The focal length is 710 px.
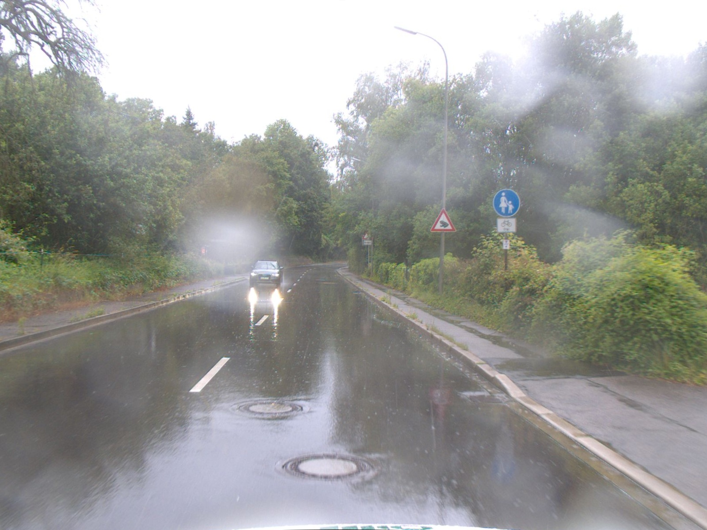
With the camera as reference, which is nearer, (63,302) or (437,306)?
(63,302)

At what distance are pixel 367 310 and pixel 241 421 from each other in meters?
46.7

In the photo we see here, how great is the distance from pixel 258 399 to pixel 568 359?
17.7ft

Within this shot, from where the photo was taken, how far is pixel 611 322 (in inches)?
395

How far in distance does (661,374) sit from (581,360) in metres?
1.69

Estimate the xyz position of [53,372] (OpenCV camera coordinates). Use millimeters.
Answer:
(-7974, 2734, 18829)

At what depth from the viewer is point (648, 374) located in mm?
9111

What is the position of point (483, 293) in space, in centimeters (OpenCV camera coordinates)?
(341, 72, 1885)

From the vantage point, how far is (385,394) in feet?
28.1

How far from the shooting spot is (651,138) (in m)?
33.6

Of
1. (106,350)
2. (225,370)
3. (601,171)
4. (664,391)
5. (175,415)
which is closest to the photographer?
(175,415)

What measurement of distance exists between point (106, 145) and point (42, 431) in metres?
9.32

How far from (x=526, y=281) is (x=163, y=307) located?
13638 mm

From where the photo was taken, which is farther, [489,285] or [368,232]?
[368,232]

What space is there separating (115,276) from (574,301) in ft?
56.7

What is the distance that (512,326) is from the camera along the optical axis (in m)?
15.0

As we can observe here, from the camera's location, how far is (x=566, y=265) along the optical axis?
42.2 feet

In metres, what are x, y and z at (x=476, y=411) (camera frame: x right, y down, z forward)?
(1.27, 1.46, 7.45)

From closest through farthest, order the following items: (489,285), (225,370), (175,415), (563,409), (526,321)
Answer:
(175,415)
(563,409)
(225,370)
(526,321)
(489,285)

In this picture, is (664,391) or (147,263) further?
(147,263)

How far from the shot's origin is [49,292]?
18700 mm

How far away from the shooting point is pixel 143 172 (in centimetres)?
2414

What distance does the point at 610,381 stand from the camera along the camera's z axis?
29.0ft
